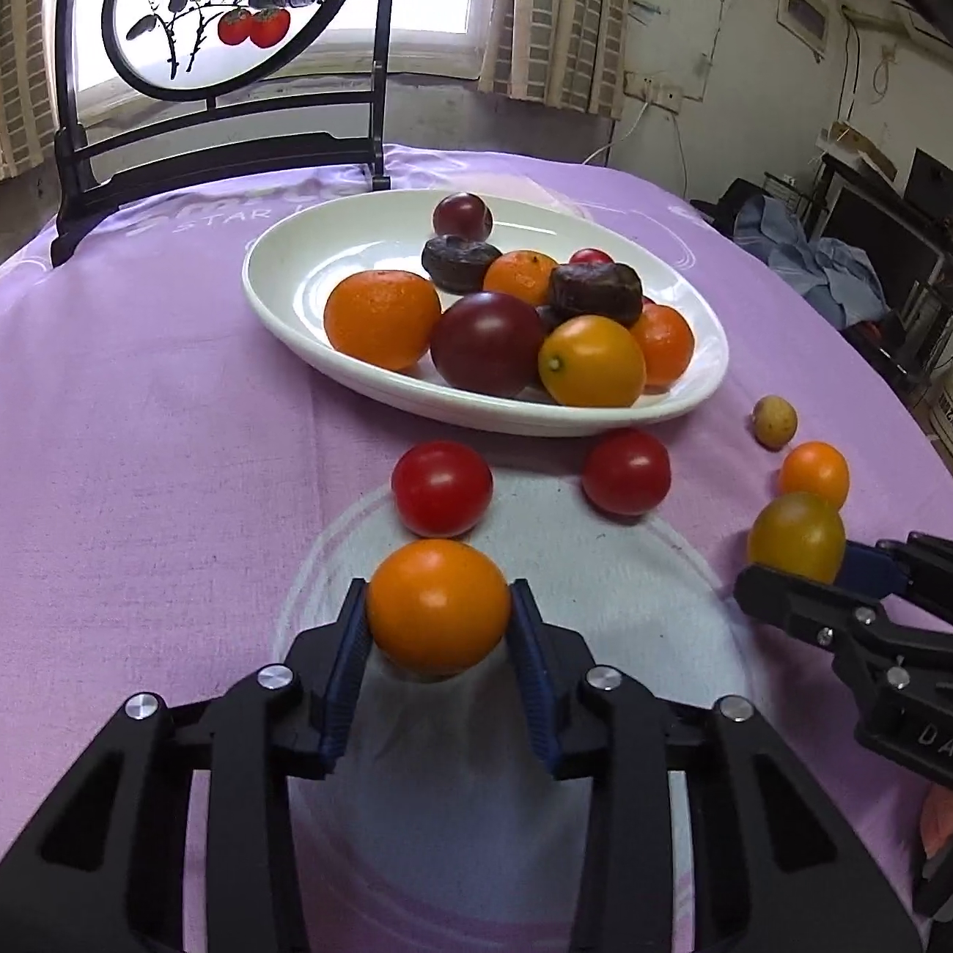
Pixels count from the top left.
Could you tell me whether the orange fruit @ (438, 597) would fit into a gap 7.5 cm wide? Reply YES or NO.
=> YES.
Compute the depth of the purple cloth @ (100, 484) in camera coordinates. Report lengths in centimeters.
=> ~14.0 cm.
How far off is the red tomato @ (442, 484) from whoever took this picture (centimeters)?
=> ~12.9 cm.
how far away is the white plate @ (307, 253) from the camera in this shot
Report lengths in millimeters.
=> ~228 mm.
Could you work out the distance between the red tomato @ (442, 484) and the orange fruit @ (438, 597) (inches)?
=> ~1.5 in.
